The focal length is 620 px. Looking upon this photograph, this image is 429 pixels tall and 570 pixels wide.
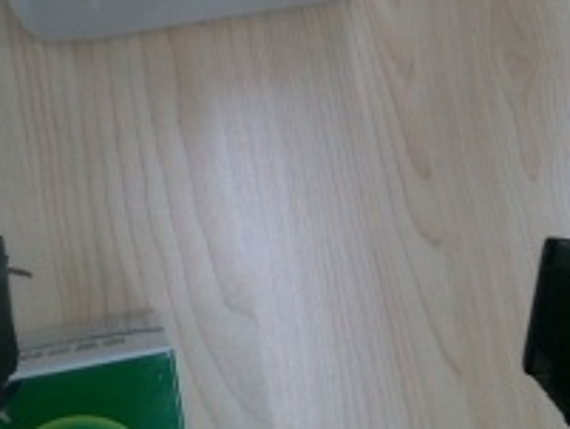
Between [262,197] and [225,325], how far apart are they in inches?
2.36

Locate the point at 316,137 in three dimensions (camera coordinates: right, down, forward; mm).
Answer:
(13, -35, 288)

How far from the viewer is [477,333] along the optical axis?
1.024 feet

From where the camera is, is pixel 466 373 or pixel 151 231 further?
pixel 466 373

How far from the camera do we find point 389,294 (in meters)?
0.299

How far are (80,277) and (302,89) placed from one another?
0.426ft

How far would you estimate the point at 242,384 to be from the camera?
0.279 m

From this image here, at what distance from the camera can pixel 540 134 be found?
1.053ft

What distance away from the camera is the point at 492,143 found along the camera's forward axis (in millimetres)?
313

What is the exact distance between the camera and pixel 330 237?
290 millimetres

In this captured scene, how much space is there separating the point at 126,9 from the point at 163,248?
102 mm

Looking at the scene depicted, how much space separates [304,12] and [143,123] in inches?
3.54

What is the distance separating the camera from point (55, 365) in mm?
186

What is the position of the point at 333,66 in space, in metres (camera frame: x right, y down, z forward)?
(0.021, -0.068, 0.290)

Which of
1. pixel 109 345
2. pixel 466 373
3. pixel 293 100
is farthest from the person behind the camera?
pixel 466 373

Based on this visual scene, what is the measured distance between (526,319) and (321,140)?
138mm

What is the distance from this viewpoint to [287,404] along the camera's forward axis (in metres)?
0.285

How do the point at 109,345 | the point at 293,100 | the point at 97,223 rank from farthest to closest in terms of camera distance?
the point at 293,100, the point at 97,223, the point at 109,345

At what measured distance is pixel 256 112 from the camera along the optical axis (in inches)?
11.02

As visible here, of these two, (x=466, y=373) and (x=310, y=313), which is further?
(x=466, y=373)

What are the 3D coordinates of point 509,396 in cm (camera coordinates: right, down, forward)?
(11.1, 9.1, 31.7)

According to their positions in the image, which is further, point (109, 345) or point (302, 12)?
point (302, 12)

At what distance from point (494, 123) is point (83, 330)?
0.714 feet
